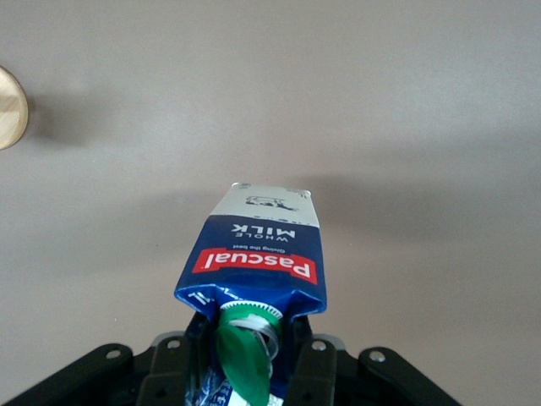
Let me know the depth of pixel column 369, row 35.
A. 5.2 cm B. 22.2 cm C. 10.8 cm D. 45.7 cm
D. 45.7 cm
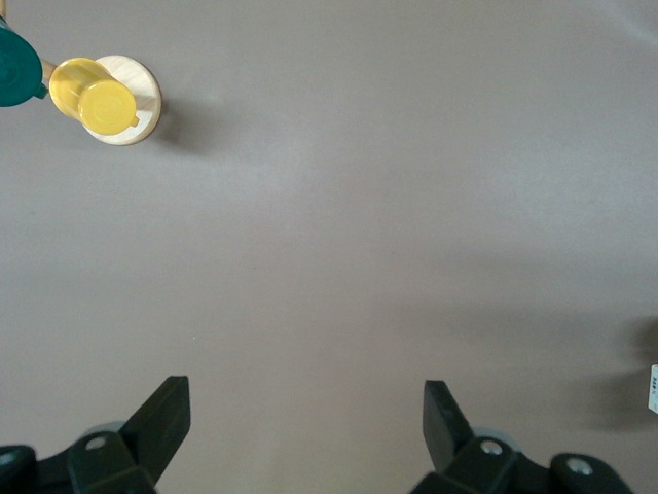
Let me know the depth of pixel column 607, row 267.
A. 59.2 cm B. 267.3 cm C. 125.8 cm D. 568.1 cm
A. 59.2 cm
